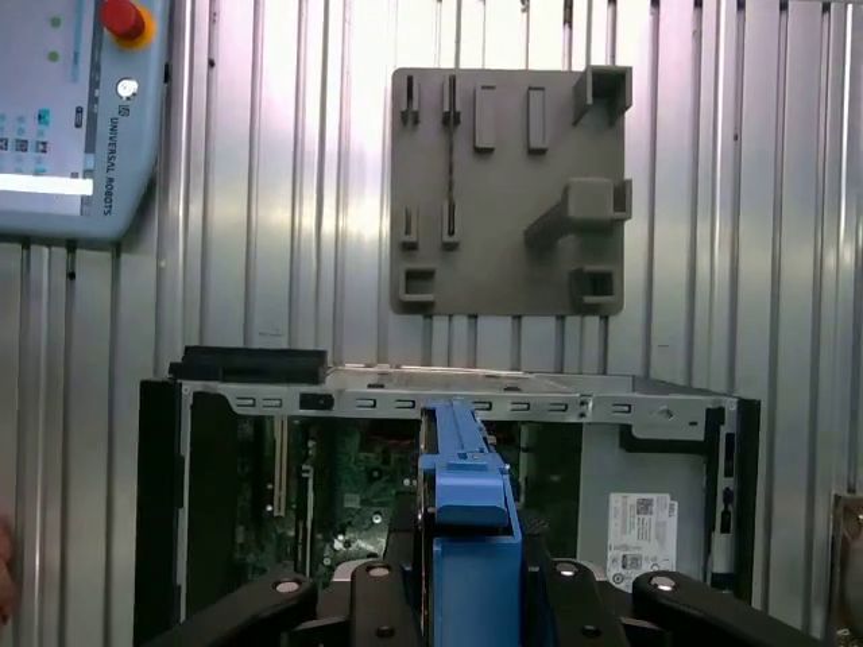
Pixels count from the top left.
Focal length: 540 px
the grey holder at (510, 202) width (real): 20.3 cm.
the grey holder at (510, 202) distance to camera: 47.6 cm.
